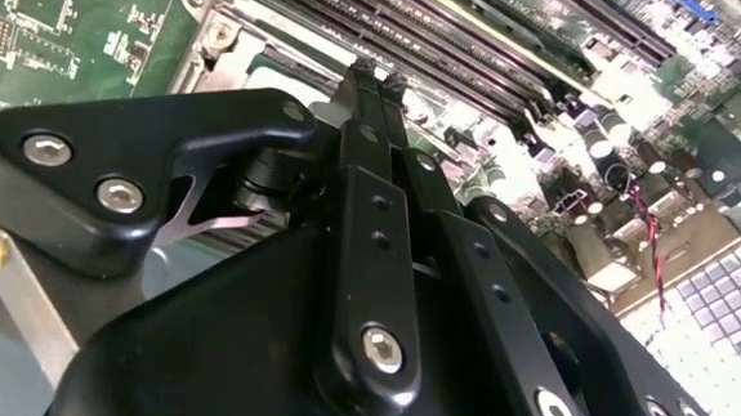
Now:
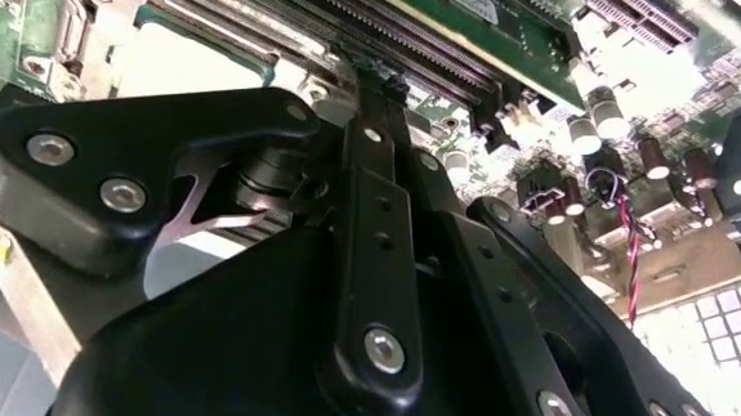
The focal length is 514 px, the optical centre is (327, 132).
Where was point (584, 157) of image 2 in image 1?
[598, 161]
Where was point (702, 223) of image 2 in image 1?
[695, 208]
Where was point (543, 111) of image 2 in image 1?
[573, 117]
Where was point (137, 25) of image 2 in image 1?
[249, 71]
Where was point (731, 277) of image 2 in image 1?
[727, 243]
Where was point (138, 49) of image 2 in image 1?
hidden
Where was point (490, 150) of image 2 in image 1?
[533, 154]
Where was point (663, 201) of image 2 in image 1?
[662, 194]
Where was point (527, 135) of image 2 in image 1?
[560, 141]
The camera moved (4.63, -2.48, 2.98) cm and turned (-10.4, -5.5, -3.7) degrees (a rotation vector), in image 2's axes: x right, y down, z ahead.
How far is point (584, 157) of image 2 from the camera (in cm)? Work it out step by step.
Same point in image 1: (598, 161)
Lens distortion: small
With the camera's turn undone = (598, 161) rotated by (10.4, 5.5, 3.7) degrees = (666, 87)
Shift in x = 666 - 584 = 82 px
Pixels from centre = 666 - 327 = 339 px
Depth = (focal length × move right - pixels from centre × move ahead) / shift = (514 × 4.63 - 339 × 2.98) / 82 = (2379.82 - 1010.22) / 82 = 1369.6 / 82 = 16.7 cm
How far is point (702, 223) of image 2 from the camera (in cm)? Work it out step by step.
Same point in image 1: (695, 208)
Lens distortion: small
With the camera's turn undone = (695, 208) rotated by (10.4, 5.5, 3.7) degrees = (766, 143)
Shift in y = 143 - 223 = -80 px
Pixels from centre = 143 - 132 = 11 px
Depth = (focal length × move down - pixels from centre × move ahead) / shift = (514 × (-2.48) - 11 × 2.98) / (-80) = (-1274.72 - 32.78) / (-80) = -1307.5 / (-80) = 16.3 cm
